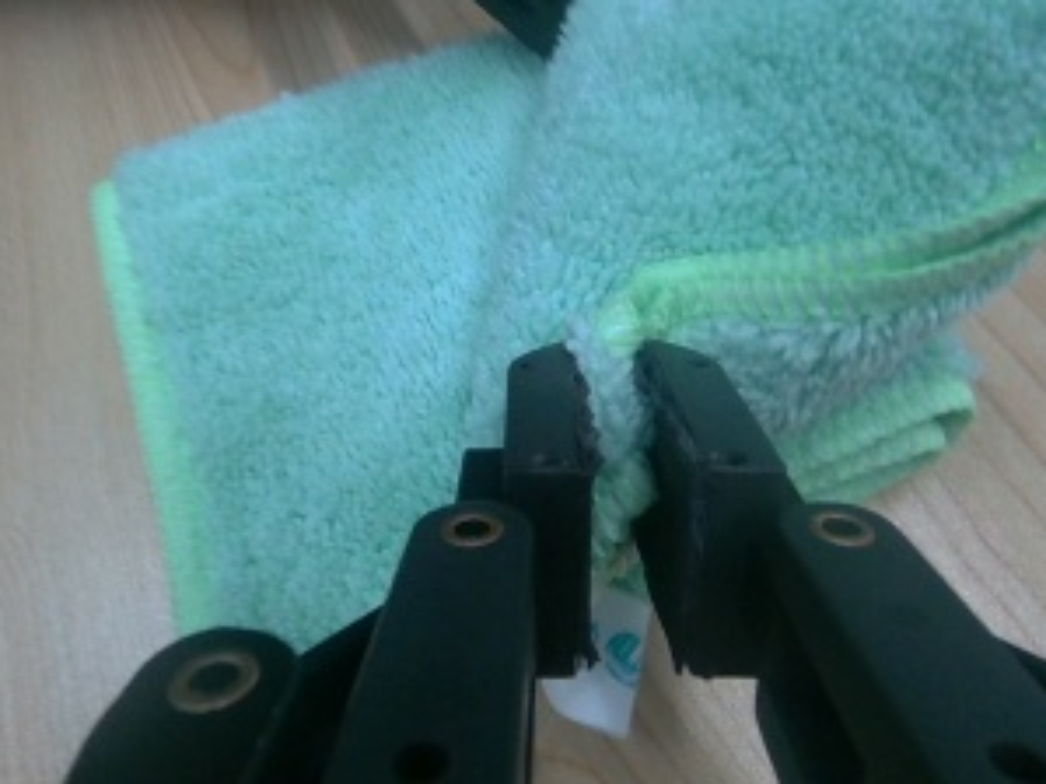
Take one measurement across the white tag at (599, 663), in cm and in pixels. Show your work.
True span ≈ 1.9 cm
Opposite edges: (580, 724), (624, 591)
Span in the image = √((624 - 580)² + (724 - 591)²) = 140 px
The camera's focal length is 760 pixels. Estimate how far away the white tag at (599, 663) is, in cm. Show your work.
Distance from the camera = focal length × true span / span in the image = 760 × 1.9 / 140 = 10.3 cm
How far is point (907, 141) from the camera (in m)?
0.090
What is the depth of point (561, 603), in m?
0.073
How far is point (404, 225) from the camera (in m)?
0.146
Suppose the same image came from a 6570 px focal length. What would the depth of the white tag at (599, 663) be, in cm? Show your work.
Distance from the camera = focal length × true span / span in the image = 6570 × 1.9 / 140 = 89.2 cm
